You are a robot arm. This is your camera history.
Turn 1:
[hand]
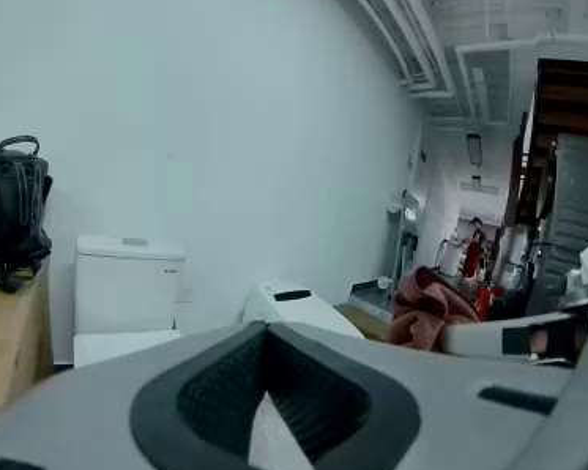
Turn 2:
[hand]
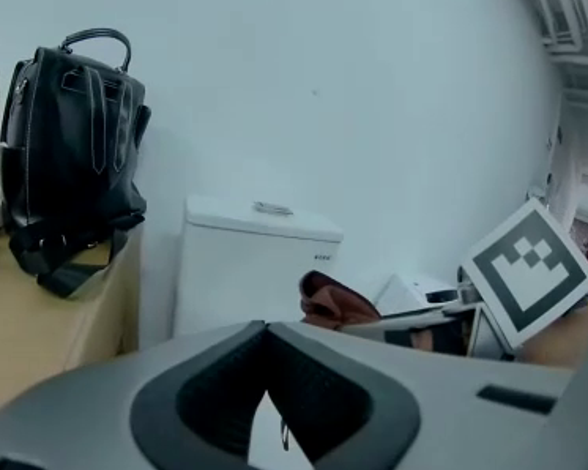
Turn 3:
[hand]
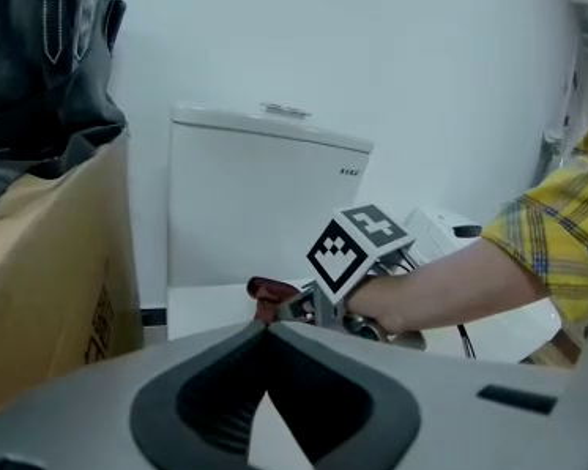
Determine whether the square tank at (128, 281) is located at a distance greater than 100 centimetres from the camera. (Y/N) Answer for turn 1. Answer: N
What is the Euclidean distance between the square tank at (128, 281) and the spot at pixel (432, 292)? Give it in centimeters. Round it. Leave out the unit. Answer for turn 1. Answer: 80
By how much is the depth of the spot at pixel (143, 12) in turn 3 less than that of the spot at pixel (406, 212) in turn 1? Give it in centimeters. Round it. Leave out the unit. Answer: 211
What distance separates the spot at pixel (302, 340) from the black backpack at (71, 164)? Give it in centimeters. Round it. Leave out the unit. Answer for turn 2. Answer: 38
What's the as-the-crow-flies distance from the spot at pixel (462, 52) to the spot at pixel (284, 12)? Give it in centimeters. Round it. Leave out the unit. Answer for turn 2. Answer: 85
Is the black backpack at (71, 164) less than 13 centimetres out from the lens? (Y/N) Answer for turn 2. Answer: N
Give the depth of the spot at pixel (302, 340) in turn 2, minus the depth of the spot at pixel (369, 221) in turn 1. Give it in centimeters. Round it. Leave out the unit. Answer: -212
